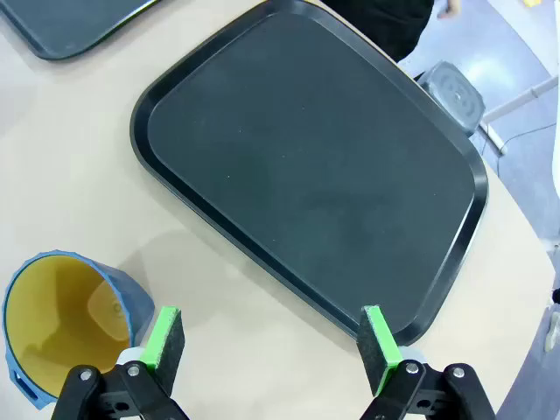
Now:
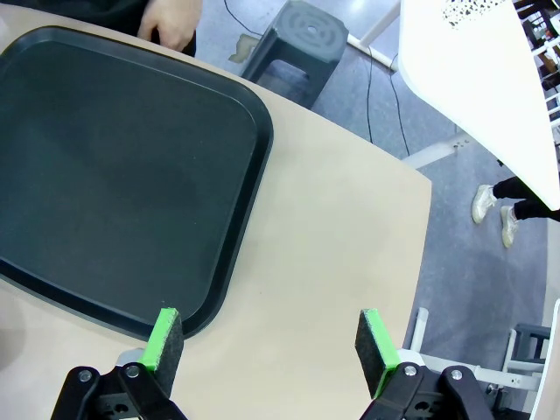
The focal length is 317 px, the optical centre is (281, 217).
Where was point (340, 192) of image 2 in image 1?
[510, 261]
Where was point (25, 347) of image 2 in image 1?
[210, 320]
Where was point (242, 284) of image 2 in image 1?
[438, 316]
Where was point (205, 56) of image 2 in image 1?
hidden
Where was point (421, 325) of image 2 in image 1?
hidden
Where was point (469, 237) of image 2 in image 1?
hidden
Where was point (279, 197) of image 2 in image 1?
[477, 251]
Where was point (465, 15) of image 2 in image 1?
out of view
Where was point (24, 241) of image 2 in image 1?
[259, 207]
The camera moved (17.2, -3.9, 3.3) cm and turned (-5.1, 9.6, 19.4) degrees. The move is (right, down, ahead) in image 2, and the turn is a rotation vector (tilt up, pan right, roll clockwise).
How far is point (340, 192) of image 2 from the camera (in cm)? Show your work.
In image 1: (510, 261)
Lens distortion: too large to triangulate
Depth ≈ 34.8 cm
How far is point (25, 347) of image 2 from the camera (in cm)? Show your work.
In image 1: (210, 320)
Lens distortion: too large to triangulate
Depth ≈ 20.8 cm
